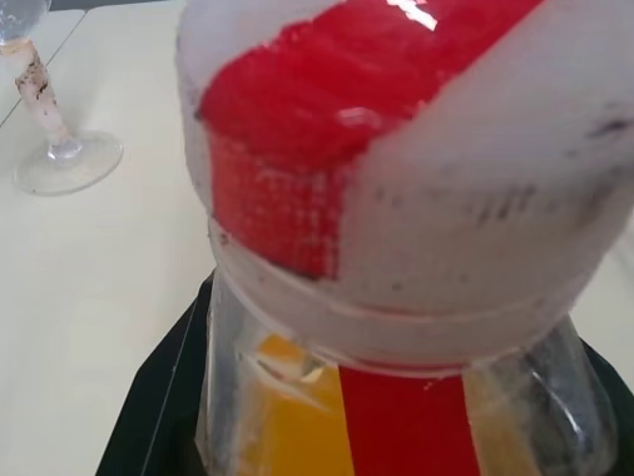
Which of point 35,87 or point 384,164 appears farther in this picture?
point 35,87

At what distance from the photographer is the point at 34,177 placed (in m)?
0.326

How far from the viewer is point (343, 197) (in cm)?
10.2

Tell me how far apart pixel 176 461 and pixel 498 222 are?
91 millimetres

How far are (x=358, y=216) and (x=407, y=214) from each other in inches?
0.43

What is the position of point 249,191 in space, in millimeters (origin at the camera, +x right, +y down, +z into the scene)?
(-14, -10, 107)

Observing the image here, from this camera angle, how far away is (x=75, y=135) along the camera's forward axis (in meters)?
0.357

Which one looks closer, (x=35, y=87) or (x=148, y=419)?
(x=148, y=419)

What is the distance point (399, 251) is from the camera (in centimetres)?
10.3

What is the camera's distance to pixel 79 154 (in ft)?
1.118

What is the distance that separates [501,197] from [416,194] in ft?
0.088

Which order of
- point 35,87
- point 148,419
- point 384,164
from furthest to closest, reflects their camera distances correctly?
point 35,87 > point 384,164 > point 148,419

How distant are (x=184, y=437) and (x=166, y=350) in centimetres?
1.4

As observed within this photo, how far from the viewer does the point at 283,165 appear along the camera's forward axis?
105mm

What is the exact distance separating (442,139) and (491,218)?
0.022 metres

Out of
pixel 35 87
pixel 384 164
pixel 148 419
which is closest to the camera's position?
pixel 148 419

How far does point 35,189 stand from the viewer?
0.315m

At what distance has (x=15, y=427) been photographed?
0.205 meters

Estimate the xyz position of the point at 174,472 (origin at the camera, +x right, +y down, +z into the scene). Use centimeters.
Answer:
(-1.7, 2.9, 6.0)

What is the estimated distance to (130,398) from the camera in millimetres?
66

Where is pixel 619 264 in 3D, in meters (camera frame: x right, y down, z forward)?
(0.151, 0.014, 0.245)

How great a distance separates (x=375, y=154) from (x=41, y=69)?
0.267 m

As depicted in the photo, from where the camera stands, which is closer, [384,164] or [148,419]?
[148,419]
